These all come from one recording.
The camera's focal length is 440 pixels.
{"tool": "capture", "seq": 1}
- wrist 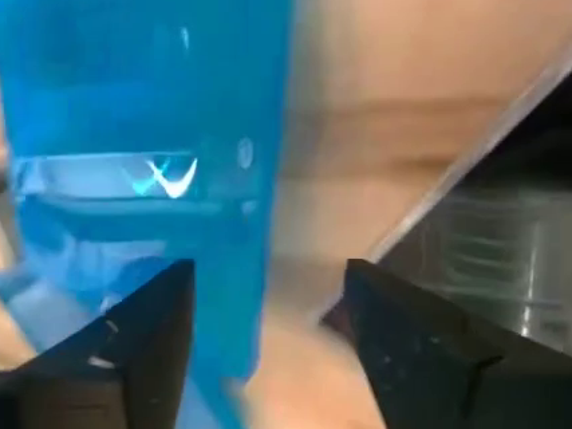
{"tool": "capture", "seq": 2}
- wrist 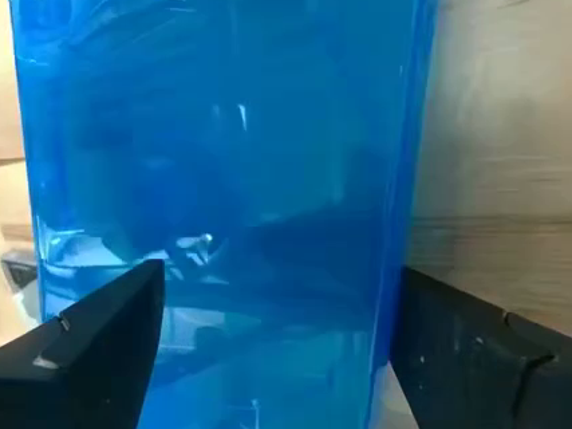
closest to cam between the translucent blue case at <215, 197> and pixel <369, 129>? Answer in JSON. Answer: {"result": "pixel <369, 129>"}
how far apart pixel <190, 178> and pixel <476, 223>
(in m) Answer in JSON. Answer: {"result_m": 0.077}
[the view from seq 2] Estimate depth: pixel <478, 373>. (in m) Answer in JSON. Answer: {"result_m": 0.071}
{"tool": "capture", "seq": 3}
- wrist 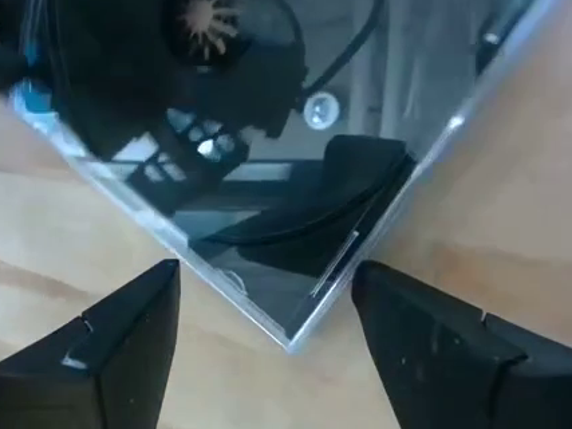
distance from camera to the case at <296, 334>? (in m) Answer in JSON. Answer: {"result_m": 0.123}
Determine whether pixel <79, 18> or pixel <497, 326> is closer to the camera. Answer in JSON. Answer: {"result": "pixel <497, 326>"}
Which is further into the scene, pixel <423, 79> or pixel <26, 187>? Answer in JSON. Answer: {"result": "pixel <26, 187>"}
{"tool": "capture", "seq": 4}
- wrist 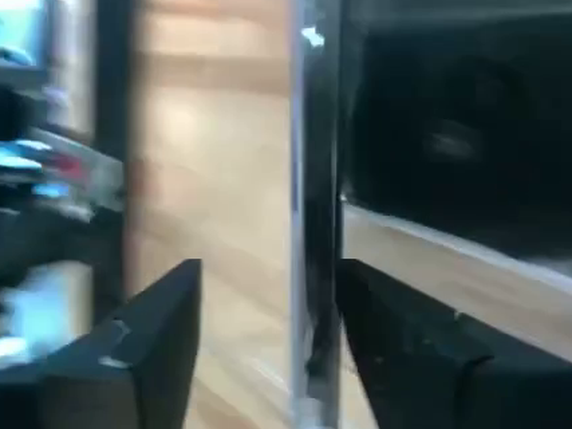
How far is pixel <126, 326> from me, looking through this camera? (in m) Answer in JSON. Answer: {"result_m": 0.068}
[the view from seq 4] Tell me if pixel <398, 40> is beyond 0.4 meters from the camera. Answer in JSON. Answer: {"result": false}
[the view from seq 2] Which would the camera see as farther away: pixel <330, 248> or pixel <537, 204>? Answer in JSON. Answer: {"result": "pixel <330, 248>"}
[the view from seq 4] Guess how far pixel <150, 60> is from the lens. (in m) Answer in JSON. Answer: {"result_m": 0.390}
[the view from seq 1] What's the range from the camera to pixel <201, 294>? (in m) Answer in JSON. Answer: {"result_m": 0.164}
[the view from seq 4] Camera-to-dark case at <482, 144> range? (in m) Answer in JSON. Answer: {"result_m": 0.205}
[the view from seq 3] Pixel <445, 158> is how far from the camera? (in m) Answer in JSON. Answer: {"result_m": 0.097}
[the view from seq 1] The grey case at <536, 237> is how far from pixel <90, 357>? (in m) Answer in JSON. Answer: {"result_m": 0.120}
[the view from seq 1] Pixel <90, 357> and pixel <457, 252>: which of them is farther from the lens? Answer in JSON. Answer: {"result": "pixel <457, 252>"}
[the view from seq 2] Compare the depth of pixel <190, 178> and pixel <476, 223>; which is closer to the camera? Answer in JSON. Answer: {"result": "pixel <476, 223>"}
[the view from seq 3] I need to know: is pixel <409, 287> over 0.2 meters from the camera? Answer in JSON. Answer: {"result": false}
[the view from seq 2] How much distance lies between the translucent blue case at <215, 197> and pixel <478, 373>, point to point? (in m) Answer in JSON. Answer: {"result_m": 0.081}
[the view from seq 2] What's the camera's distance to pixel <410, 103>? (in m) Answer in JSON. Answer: {"result_m": 0.094}
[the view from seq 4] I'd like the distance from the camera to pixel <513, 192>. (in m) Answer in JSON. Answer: {"result_m": 0.199}
